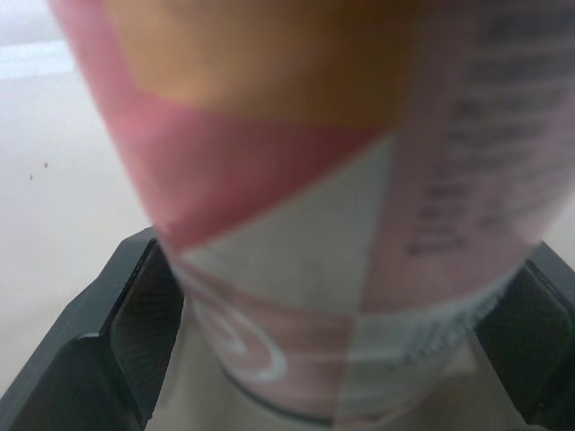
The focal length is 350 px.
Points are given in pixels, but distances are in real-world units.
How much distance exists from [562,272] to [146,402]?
8.5cm

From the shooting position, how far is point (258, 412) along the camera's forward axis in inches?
2.94

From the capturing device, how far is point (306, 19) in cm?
7.7

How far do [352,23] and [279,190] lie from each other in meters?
0.040

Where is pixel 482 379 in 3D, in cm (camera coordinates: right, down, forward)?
(4.2, 3.6, 7.6)

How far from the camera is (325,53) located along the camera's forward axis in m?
0.080

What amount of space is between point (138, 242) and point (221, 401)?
0.128ft

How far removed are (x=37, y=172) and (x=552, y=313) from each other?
182 millimetres

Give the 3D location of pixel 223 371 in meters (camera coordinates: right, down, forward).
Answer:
(-0.015, 0.036, 0.080)

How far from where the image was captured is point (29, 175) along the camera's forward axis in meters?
0.149

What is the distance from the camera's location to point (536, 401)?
6.6 cm

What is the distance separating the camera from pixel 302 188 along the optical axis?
9.3cm

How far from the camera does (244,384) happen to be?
0.078m

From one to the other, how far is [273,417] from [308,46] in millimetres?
82

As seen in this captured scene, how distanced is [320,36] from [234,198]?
0.139 feet

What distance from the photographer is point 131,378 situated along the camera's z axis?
62 millimetres

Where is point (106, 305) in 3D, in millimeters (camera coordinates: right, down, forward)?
(-32, 16, 61)

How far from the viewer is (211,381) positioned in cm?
7.9
